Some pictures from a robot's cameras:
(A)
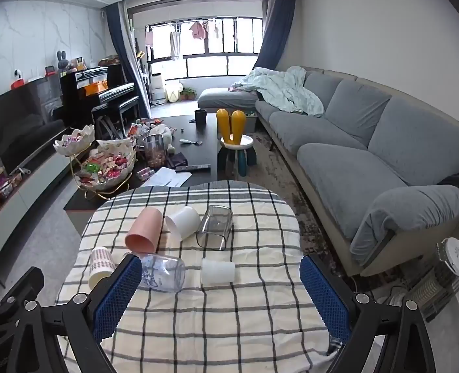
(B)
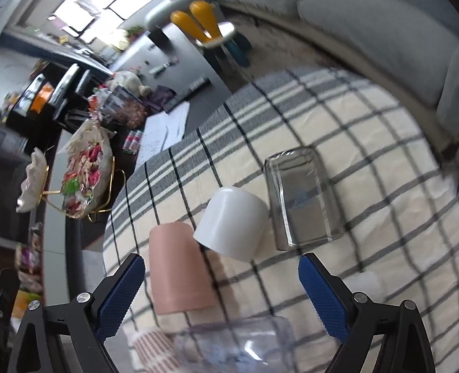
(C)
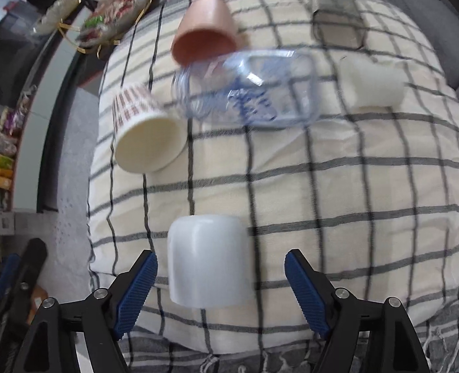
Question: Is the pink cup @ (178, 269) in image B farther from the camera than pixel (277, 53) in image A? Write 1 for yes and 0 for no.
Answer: 0

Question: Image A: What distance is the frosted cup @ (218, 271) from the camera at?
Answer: 349 mm

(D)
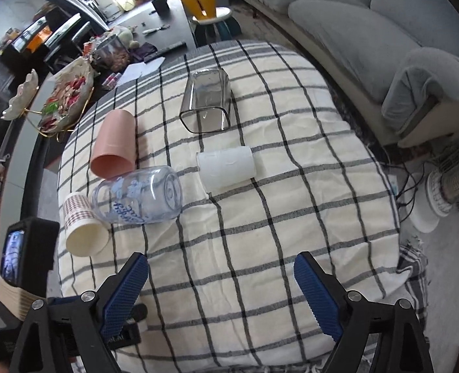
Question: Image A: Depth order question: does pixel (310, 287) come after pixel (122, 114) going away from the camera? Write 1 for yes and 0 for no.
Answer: 0

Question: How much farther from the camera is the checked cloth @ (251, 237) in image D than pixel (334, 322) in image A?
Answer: 173 mm

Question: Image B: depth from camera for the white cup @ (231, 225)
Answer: 185 mm

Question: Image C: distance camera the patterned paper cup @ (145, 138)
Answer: 171 mm

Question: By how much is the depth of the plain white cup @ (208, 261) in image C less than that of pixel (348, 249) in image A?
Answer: 559 mm

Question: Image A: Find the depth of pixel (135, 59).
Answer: 2690 mm

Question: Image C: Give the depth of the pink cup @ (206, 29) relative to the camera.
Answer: 149 mm

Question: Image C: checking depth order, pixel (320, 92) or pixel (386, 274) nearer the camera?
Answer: pixel (386, 274)

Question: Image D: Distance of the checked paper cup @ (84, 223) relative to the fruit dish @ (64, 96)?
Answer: 594 mm

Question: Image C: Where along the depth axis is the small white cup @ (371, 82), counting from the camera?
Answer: 127 mm

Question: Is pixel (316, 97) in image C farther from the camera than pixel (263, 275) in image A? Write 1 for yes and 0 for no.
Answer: 0

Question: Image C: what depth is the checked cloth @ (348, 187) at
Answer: 162 mm

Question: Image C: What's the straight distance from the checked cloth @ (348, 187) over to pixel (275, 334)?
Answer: 159 mm

